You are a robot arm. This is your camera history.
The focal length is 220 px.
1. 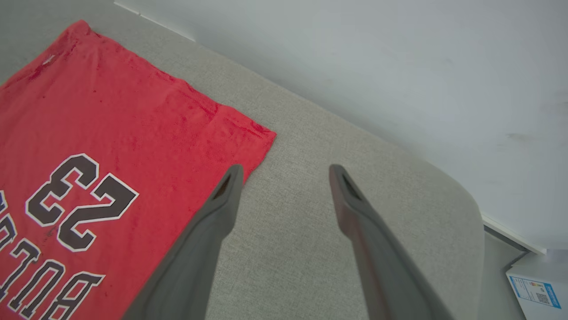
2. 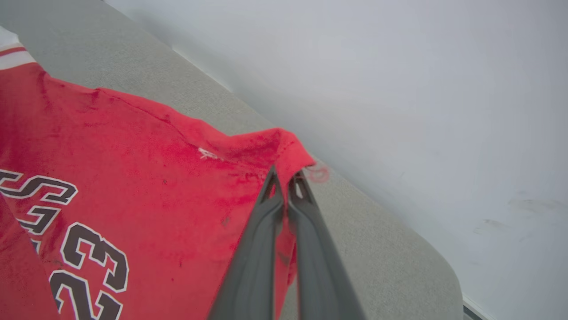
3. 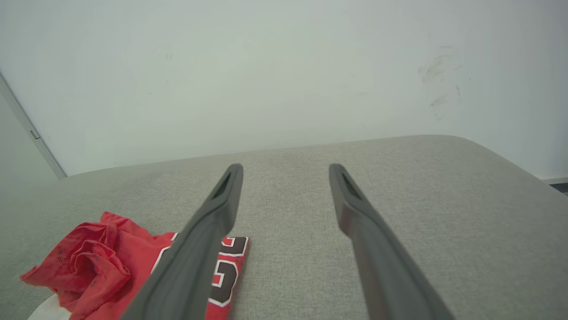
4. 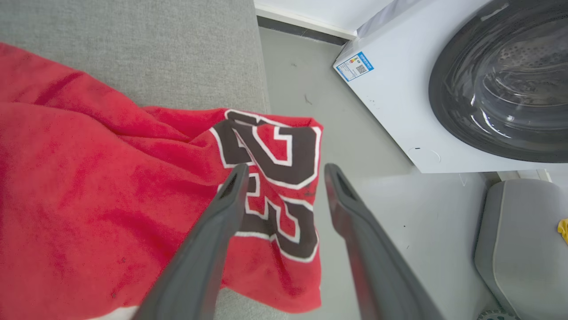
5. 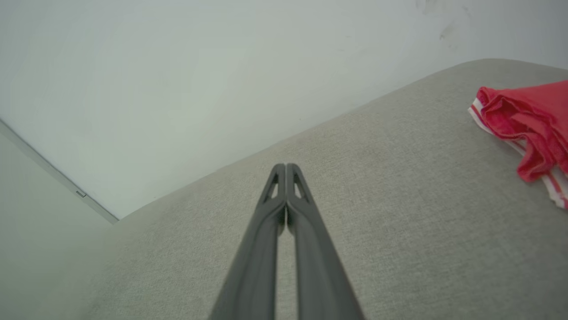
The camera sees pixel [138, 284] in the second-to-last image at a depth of 13.0 cm.
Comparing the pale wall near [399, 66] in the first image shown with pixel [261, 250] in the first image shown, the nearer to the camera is pixel [261, 250] in the first image shown.
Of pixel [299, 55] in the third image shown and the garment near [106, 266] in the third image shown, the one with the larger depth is pixel [299, 55] in the third image shown.
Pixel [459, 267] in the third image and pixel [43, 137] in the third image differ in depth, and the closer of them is pixel [459, 267] in the third image.
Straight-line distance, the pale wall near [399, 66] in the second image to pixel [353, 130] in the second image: 16.1 cm.
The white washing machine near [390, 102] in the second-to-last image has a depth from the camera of 73.0 cm.
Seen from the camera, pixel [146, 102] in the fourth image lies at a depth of 15.3 cm.
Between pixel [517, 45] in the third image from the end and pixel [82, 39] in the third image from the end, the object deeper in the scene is pixel [82, 39] in the third image from the end.
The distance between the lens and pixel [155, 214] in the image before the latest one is 14.0 cm.
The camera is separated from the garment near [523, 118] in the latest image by 18.3 cm.
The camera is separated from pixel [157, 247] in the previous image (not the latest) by 13.9 cm.
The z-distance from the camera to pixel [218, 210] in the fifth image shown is 37.7 cm.
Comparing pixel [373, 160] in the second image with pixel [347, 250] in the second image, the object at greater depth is pixel [373, 160] in the second image.
